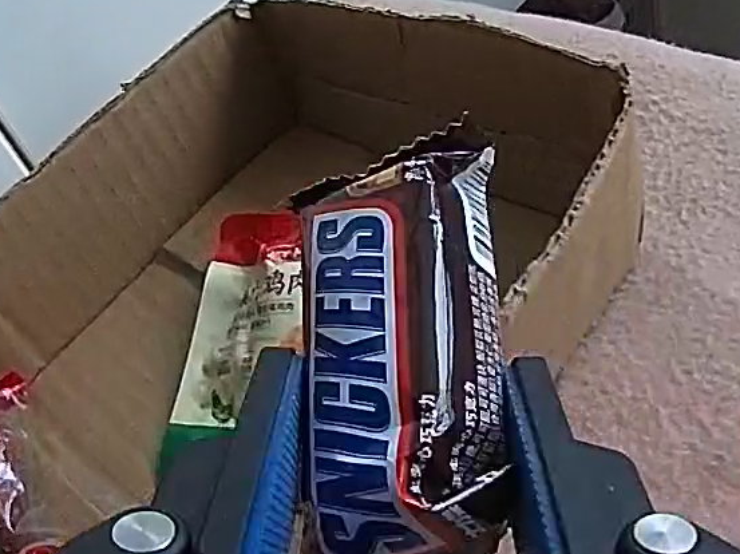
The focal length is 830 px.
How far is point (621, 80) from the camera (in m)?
0.213
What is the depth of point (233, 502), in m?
0.083
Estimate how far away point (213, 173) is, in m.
0.314
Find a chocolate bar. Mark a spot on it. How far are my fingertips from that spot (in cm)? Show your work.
Where the fingertips would meet: at (399, 392), depth ≈ 12.9 cm
Chocolate bar: at (406, 442), depth ≈ 10.1 cm
Ahead = object depth - fingertip depth = 10.1 - 12.9 = -2.8 cm
Right of the fingertips ≈ 0.1 cm
Down from the fingertips ≈ -0.1 cm
Total distance = √(ahead² + right² + down²) = √((-2.8)² + 0.1² + (-0.1)²) = 2.8 cm
